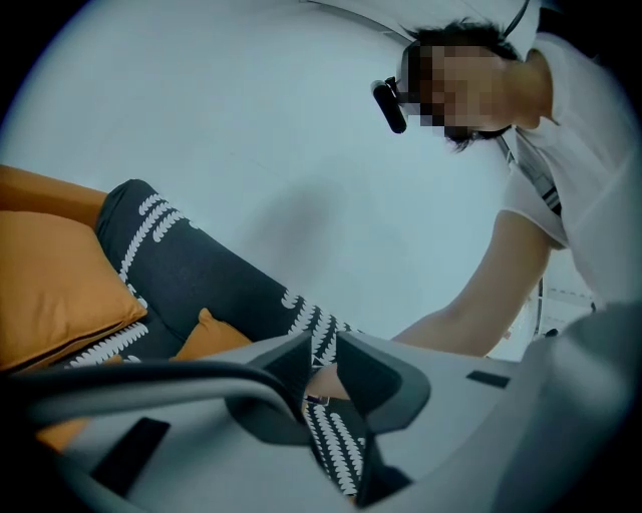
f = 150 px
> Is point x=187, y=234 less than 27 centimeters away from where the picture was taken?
no
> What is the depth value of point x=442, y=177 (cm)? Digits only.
56.1
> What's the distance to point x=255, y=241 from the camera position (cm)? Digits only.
45.7
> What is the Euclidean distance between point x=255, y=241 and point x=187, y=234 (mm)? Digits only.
217
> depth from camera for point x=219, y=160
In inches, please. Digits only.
16.2
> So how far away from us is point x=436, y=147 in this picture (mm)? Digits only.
549
